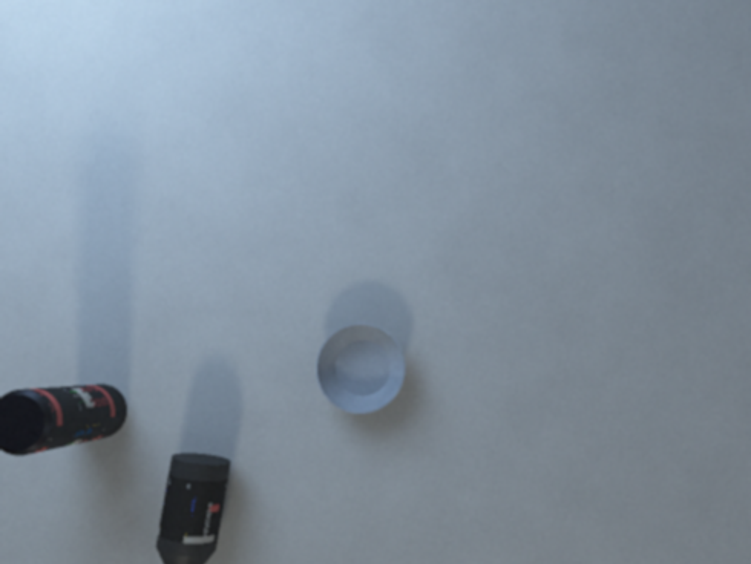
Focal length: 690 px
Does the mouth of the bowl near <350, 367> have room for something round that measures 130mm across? no
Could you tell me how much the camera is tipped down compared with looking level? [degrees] 80
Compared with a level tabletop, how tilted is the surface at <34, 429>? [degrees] 2
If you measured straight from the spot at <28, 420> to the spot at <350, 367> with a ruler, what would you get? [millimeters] 273
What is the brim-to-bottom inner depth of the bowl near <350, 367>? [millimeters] 17
